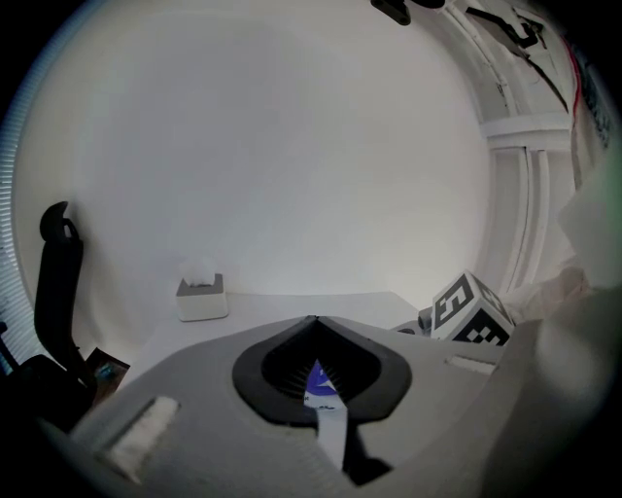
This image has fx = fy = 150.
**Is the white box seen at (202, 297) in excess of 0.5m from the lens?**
no

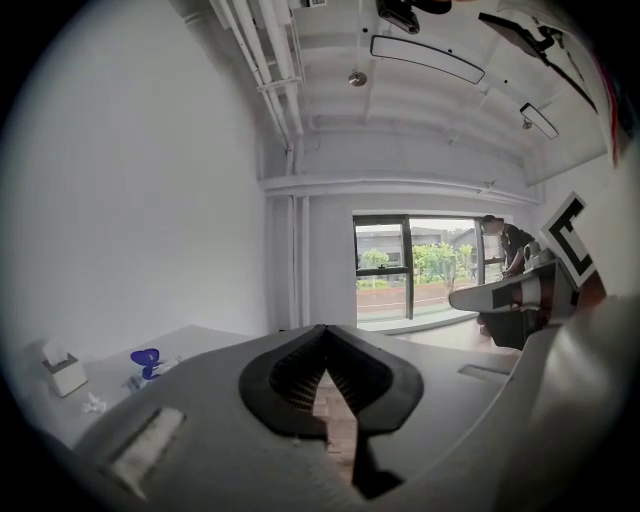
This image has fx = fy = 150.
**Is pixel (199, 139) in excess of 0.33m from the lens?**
yes

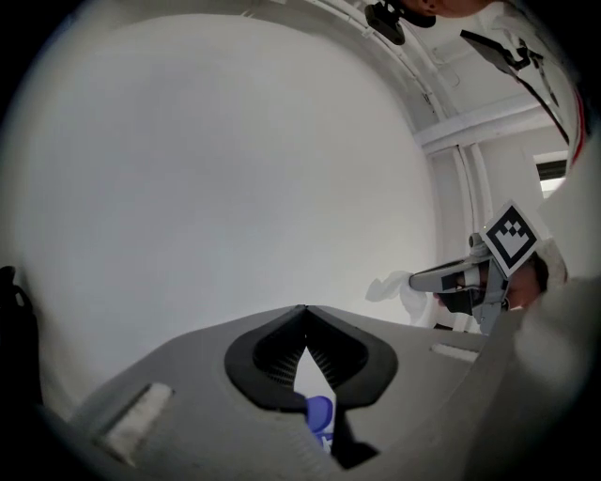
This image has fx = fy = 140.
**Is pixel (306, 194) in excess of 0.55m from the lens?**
no

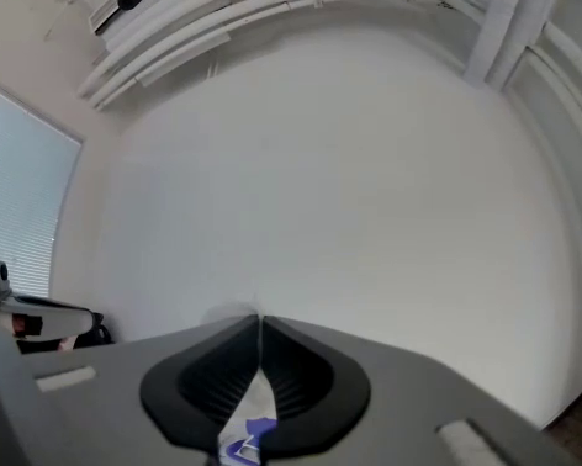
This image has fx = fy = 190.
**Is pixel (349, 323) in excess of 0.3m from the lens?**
yes

